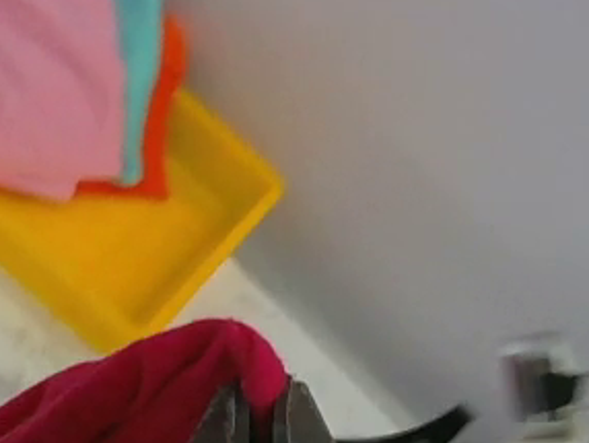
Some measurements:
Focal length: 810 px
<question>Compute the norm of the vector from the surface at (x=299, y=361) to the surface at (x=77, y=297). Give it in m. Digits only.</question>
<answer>0.21</answer>
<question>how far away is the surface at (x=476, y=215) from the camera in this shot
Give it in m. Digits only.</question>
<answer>0.69</answer>
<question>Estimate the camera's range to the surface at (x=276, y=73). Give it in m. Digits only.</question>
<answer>0.73</answer>
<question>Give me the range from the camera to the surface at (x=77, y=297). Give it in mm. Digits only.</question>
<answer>571</answer>
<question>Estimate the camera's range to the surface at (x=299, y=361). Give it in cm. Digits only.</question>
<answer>70</answer>
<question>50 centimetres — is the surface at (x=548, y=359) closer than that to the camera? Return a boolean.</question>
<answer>true</answer>
